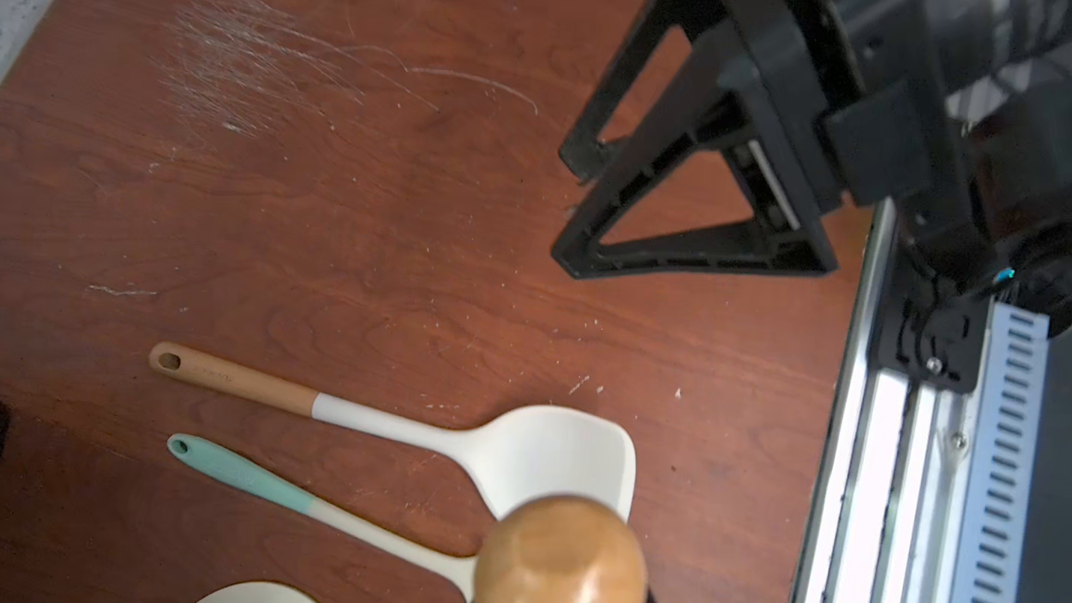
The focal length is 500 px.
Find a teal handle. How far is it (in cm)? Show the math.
Location: (200, 454)
Edge pixels: (168, 438), (309, 506)
Span in pixels = √((309 - 168)² + (506 - 438)²) = 157 px
Actual span ≈ 11.3 cm
Distance = focal length × actual span / span in pixels = 500 × 11.3 / 157 = 36.0 cm
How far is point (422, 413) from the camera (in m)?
0.36
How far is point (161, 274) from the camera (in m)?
0.38
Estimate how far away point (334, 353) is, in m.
0.37
